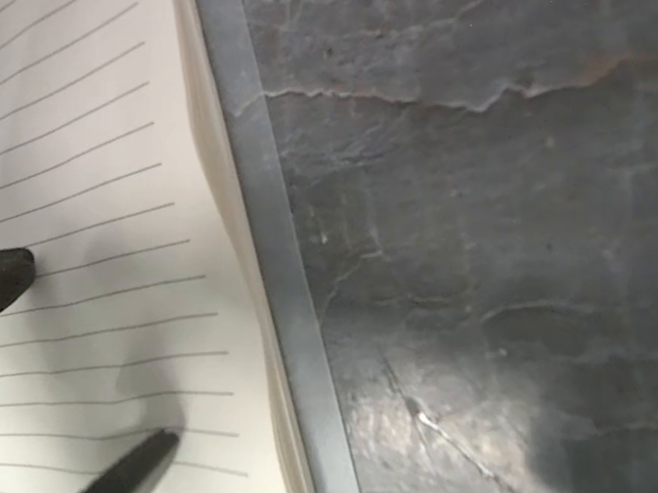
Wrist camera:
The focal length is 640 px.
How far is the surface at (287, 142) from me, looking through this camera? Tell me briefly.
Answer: Maybe 4.8 inches.
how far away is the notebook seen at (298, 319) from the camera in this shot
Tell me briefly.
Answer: The notebook seen at (298, 319) sits about 5.2 inches away.
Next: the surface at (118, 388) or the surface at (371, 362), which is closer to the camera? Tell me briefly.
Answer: The surface at (371, 362) is closer to the camera.
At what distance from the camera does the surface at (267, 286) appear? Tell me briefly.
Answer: I'd say 5.2 inches.
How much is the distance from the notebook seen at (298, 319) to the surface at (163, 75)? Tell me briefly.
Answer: Approximately 2.2 inches.
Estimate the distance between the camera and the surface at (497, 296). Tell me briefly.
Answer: It's roughly 4.3 inches from the lens.
